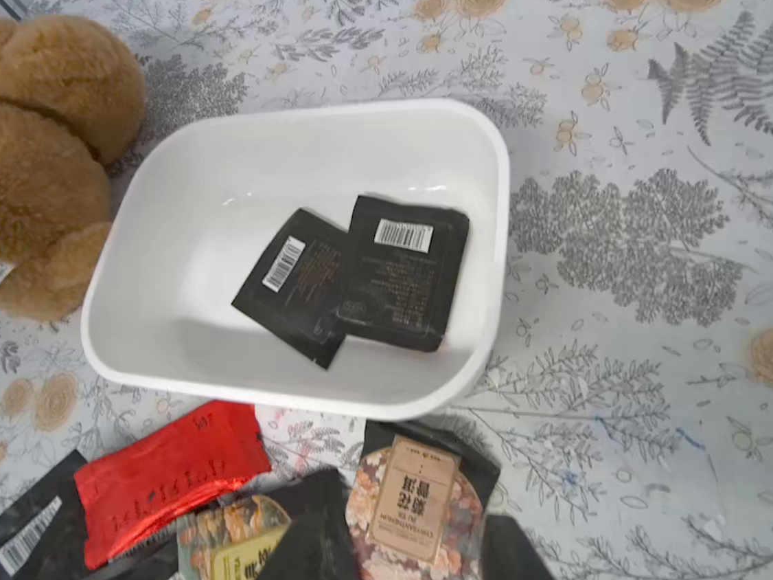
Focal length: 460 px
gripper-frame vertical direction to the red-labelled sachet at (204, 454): down
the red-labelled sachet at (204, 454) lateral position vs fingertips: left by 11 centimeters
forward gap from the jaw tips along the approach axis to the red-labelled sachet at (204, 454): 13 centimeters
